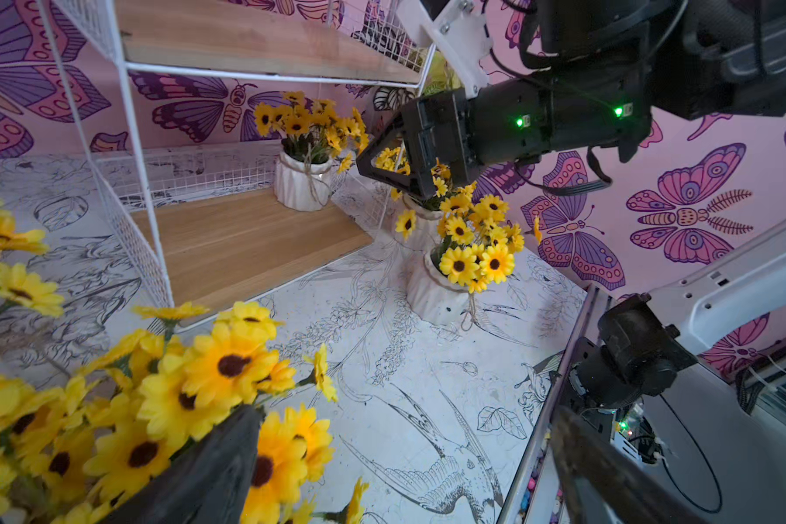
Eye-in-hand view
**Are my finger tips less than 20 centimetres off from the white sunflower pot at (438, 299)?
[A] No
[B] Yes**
[A]

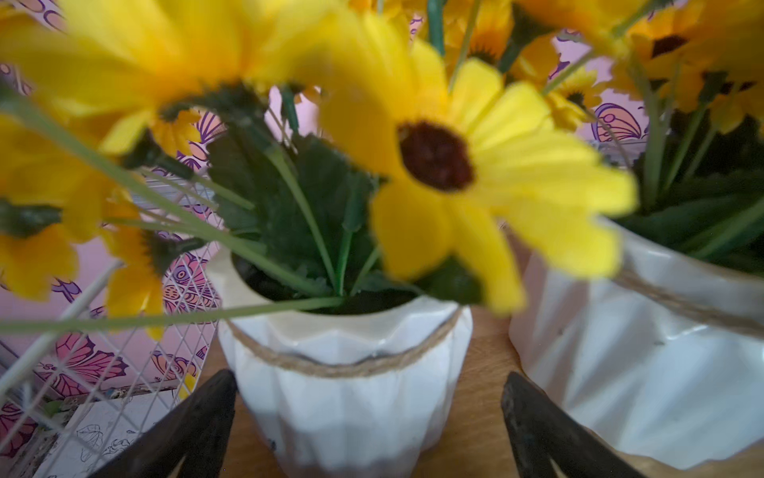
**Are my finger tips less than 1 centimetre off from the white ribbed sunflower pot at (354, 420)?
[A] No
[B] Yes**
[A]

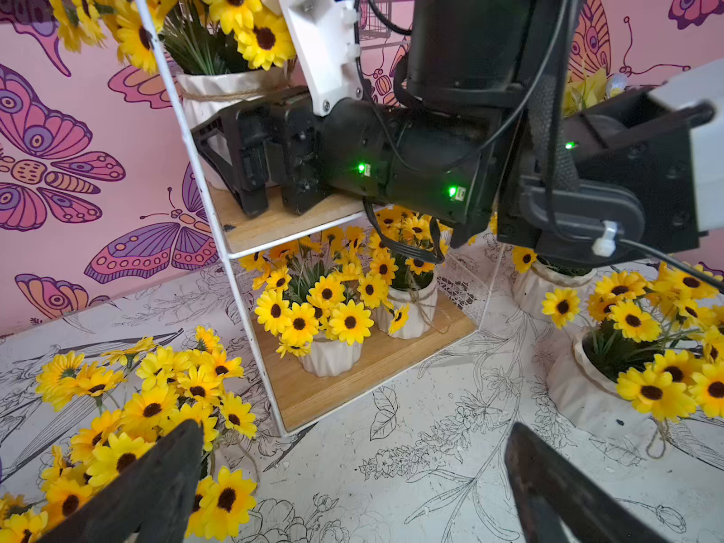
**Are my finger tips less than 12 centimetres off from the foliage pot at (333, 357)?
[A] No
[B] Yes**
[A]

